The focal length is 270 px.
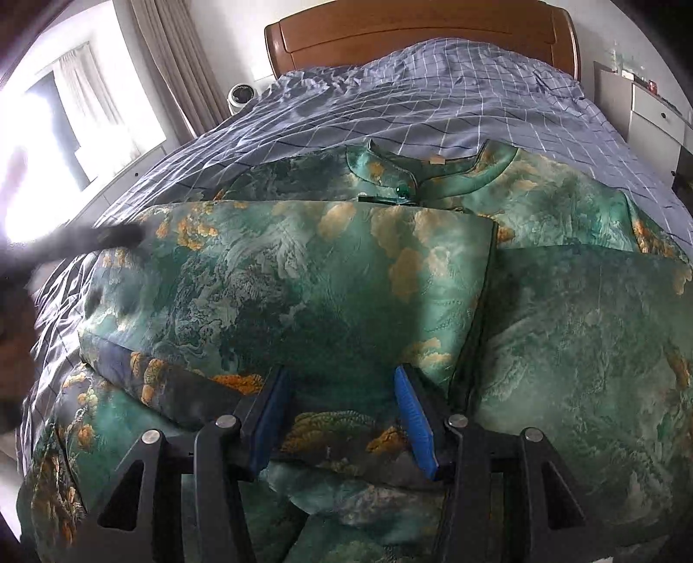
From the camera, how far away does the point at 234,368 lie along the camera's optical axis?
4.47 inches

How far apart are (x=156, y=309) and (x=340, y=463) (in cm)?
13.8

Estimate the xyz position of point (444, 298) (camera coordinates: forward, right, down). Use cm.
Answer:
(10.5, 4.3, 0.0)

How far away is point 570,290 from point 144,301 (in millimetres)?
251

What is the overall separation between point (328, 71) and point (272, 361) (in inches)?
57.52

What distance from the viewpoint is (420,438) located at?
7.3cm

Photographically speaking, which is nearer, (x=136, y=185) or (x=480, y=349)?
(x=480, y=349)

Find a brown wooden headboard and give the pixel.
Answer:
(412,34)

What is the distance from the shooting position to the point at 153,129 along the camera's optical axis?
1.400 metres

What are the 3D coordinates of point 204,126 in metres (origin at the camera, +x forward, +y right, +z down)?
(1.598, -1.109, -1.388)

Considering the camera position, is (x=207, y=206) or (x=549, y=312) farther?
(x=207, y=206)

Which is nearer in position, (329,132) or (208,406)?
(208,406)

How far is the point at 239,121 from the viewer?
839 mm

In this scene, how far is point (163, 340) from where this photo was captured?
0.124 meters

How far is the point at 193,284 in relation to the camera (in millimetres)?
138

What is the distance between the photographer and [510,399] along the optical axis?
0.264 ft

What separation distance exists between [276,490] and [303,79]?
1438 mm

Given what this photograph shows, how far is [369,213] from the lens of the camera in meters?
0.131
